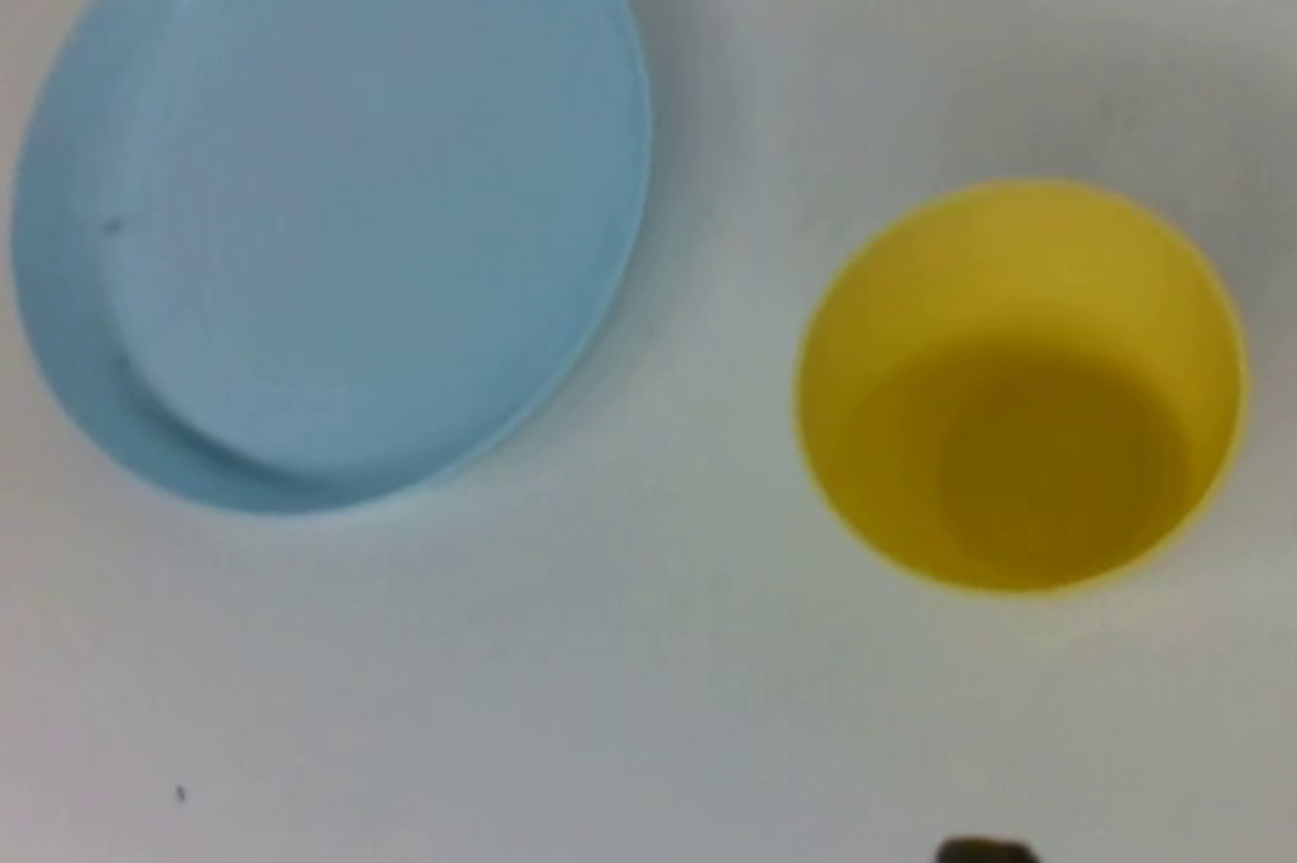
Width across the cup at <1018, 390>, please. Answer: About 8.8 centimetres
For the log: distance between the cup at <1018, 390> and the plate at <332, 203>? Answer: About 19.7 centimetres
